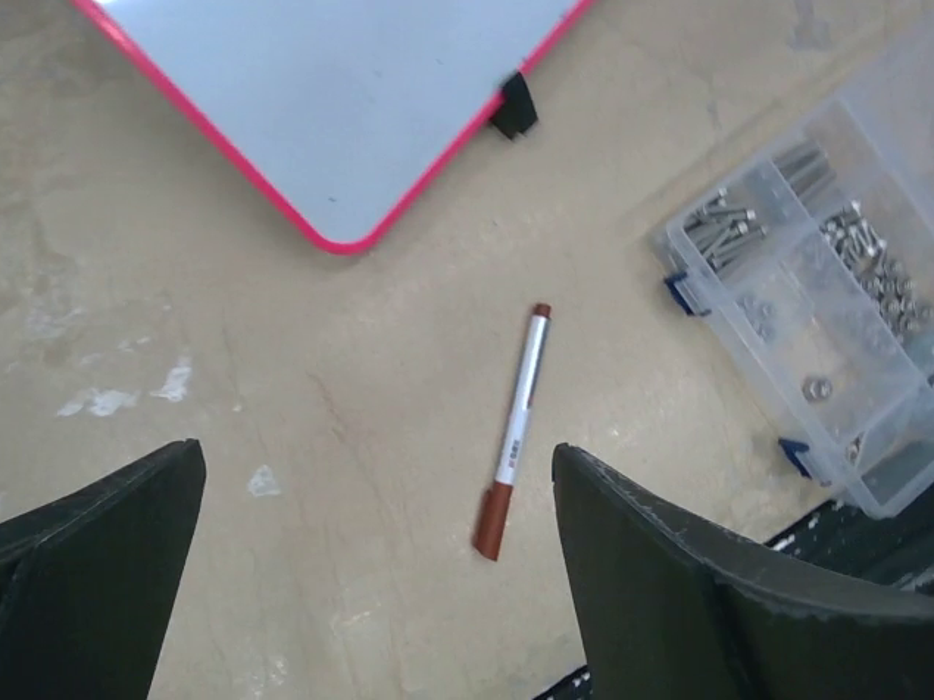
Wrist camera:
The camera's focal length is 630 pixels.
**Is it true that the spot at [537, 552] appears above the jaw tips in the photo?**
No.

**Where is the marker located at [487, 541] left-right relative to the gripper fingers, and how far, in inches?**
2.0 in to the right or so.

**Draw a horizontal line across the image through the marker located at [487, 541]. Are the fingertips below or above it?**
The fingertips appear above the marker located at [487, 541] in the image.

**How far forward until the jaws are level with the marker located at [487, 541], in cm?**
Close to 7.0 cm.

